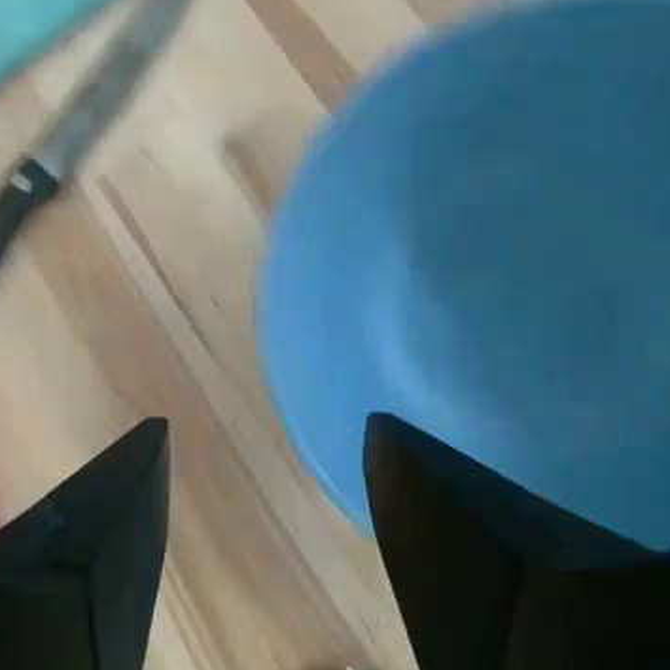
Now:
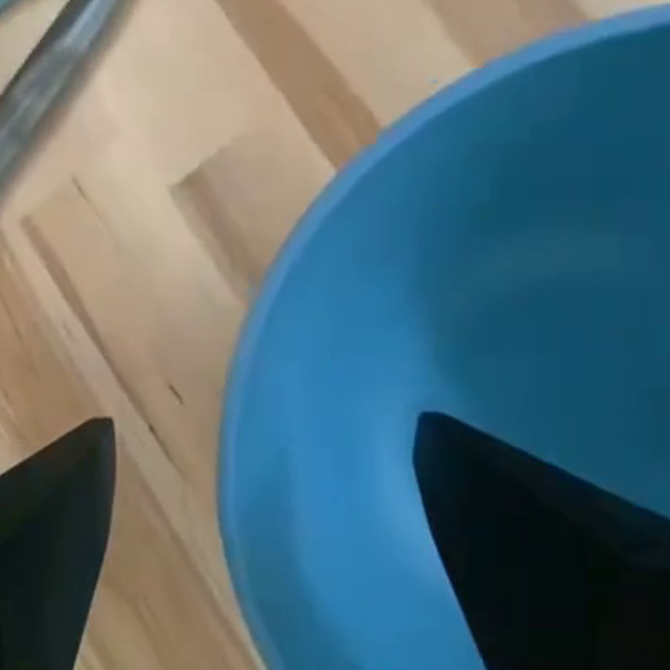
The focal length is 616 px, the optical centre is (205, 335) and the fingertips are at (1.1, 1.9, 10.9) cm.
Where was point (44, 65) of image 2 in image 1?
[118, 59]
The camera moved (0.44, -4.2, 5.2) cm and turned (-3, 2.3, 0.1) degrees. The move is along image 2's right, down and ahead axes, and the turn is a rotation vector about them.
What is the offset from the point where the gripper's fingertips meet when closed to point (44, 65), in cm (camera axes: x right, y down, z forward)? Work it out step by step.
Same point in image 1: (118, 59)
Lens distortion: small
Without the rotation = (118, 59) rotated by (3, -2.3, -0.1) degrees = (90, 17)
Shift in y = 17 - 65 = -48 px
Pixels from centre = 17 - 335 = -318 px
Depth = (focal length × move down - pixels from centre × move ahead) / shift = (616 × (-4.2) - (-318) × 5.2) / (-48) = (-2587.2 - (-1653.6)) / (-48) = -933.6 / (-48) = 19.4 cm
Right of the camera = (x - centre x) × depth / focal length = (44 - 205) × 19.4 / 616 = -5.1 cm
Down from the camera = (y - centre y) × depth / focal length = (65 - 335) × 19.4 / 616 = -8.5 cm
Offset = (right, down, depth) - fingertips = (-5.1, -8.5, 19.4) - (1.1, 1.9, 10.9) = (-6.2, -10.4, 8.5) cm
Between the fingers? no
